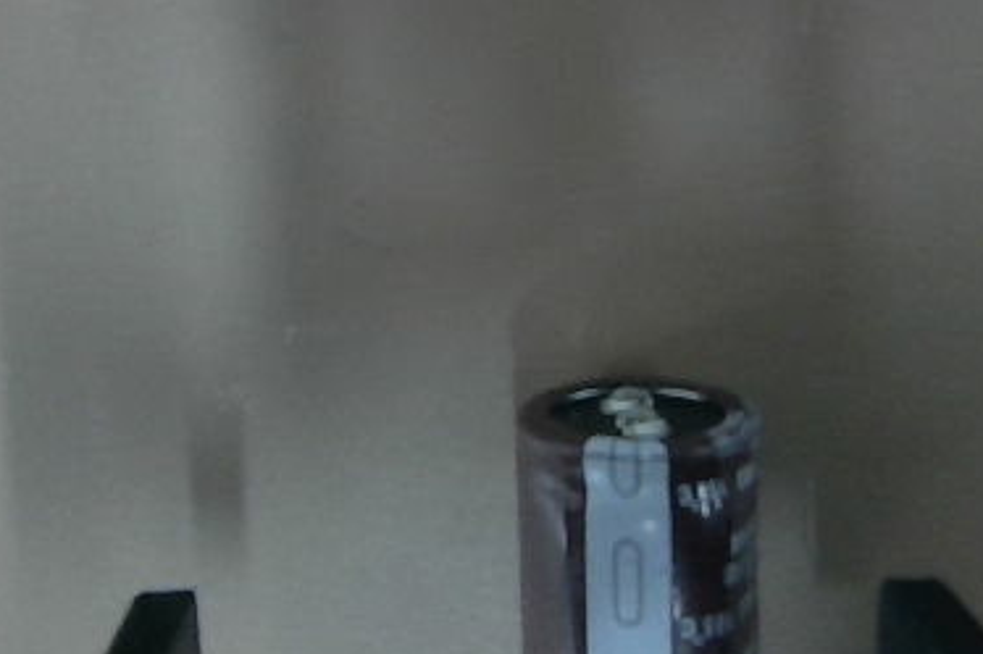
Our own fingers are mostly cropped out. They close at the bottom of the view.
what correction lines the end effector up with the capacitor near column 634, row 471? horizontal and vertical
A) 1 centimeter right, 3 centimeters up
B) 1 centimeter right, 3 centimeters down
A
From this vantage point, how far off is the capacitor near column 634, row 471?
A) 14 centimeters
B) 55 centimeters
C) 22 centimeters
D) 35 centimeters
A
